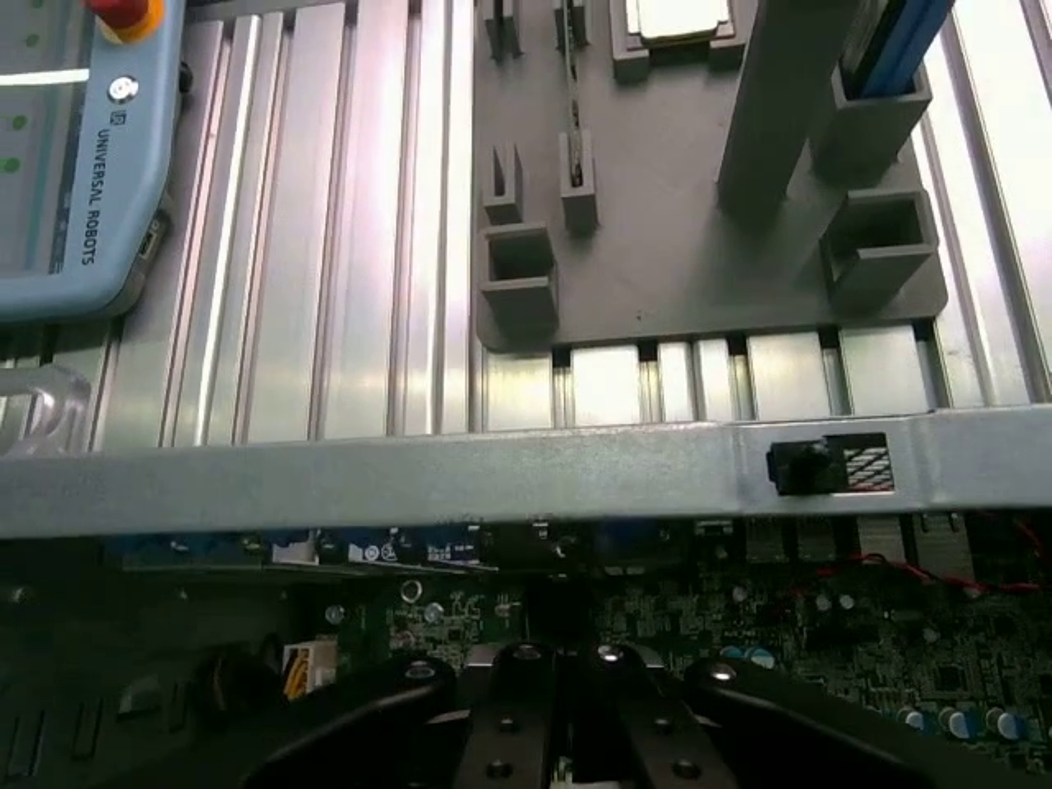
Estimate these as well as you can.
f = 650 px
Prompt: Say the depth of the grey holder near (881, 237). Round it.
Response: 27 cm

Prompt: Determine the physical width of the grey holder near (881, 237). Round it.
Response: 5 cm

